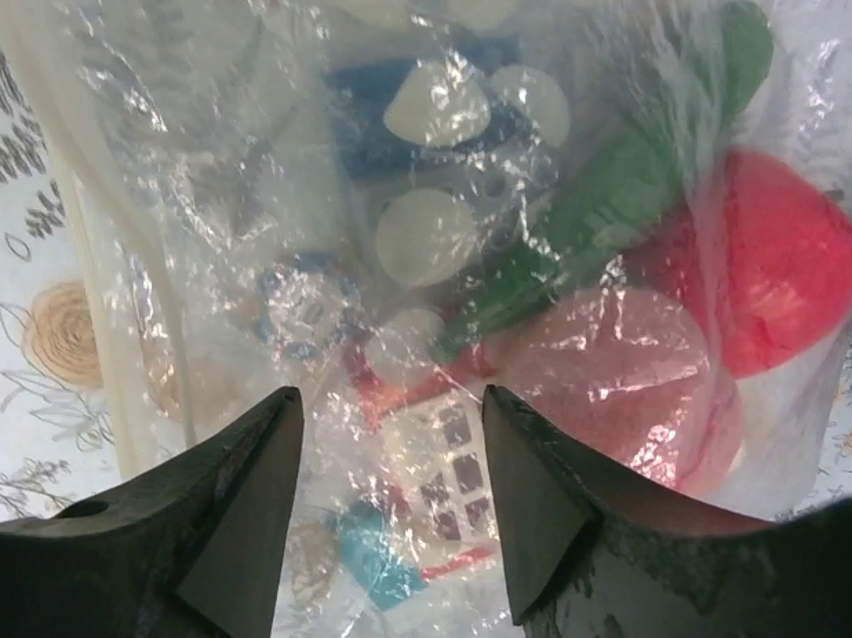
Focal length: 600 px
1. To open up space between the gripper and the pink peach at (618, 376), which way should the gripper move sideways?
Left
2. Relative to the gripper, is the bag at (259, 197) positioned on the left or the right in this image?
Left
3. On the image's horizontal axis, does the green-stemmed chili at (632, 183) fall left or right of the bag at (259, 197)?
Right
